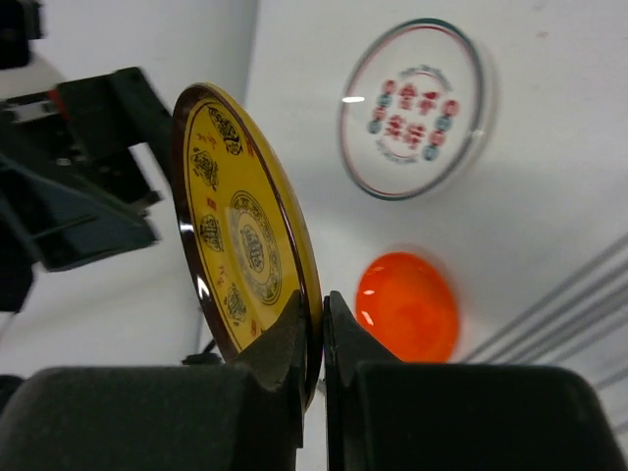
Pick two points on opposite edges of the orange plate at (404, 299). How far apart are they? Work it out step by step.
Physical size ≈ 14.2 cm
Opposite edges: (366, 270), (455, 345)
Apparent size = √((455 - 366)² + (345 - 270)²) = 116 px
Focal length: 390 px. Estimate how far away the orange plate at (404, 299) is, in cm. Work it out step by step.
Depth = focal length × physical size / apparent size = 390 × 14.2 / 116 = 47.7 cm
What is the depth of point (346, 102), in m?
0.528
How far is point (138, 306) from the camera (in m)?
0.894
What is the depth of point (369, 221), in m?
0.513
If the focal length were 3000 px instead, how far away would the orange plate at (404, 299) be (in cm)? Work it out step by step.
Depth = focal length × physical size / apparent size = 3000 × 14.2 / 116 = 367.2 cm
